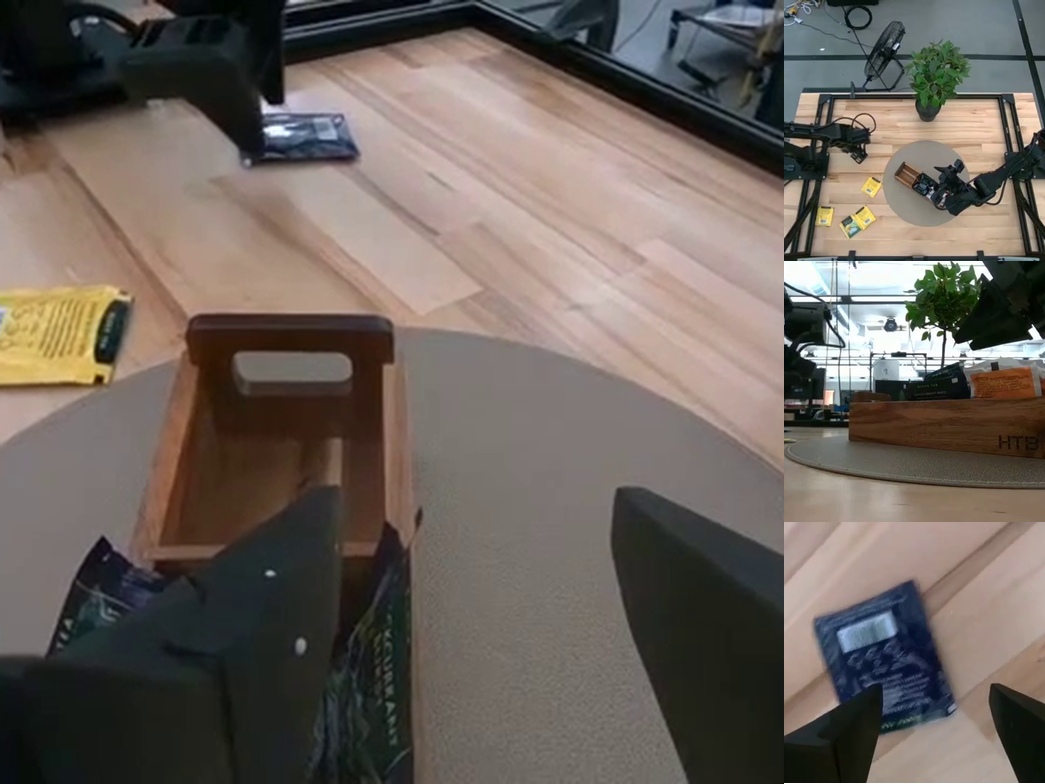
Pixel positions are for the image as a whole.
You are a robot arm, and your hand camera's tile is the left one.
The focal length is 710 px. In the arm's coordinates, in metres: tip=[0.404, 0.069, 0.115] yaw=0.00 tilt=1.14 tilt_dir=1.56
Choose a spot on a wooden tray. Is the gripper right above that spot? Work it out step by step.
Wooden tray: pixel (273, 456)
Spot straight below the gripper: (442, 781)
Gap right in the picture ~ -0.061 m
Gap up in the picture ~ 0.108 m
Picture right, in the arm's axes = (cos(yaw), sin(yaw)) = (cos(0.00), sin(0.00)) = (1.000, 0.000)
Picture up, in the arm's axes = (-sin(yaw), cos(yaw)) = (0.000, 1.000)
Move = gap right * picture right + gap up * picture up = -0.061 * (1.000, 0.000) + 0.108 * (0.000, 1.000) = (-0.061, 0.108) m
Target = tip + move = (0.404, 0.069) + (-0.061, 0.108) = (0.343, 0.177) m
Distance to move = sqrt((-0.061)**2 + 0.108**2) = 0.124 m
Lined up (within 0.02 m)? 0.124 >= 0.02, so no
